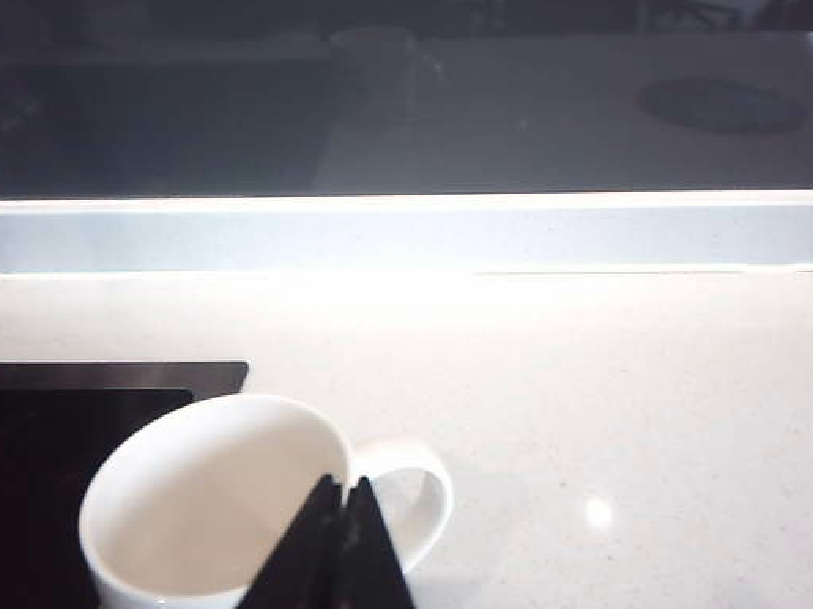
Sharing only one half of the picture, right or left, which half would mostly show the mug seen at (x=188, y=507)?

left

In the camera's view, which way would the dark round inset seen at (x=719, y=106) need to slide to line up with the mug: right or left?

left

Scanning this image right to left, as in Arabic, would you reach the dark round inset before or after the centre?

before

If the only one of the mug and the dark round inset left unmoved is the one nearest the lens, is the dark round inset left unmoved?

no

